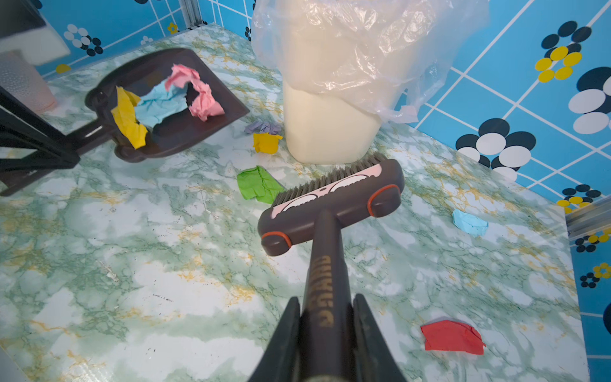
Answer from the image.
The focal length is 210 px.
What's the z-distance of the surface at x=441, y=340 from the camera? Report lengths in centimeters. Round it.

30 centimeters

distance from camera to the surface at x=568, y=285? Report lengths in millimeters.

397 millimeters

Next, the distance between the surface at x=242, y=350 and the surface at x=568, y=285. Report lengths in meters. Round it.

0.57 meters

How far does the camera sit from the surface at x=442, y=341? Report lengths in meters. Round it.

0.30 meters

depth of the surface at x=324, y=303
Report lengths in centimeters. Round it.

8 centimeters

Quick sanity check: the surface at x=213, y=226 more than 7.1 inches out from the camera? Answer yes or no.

Yes

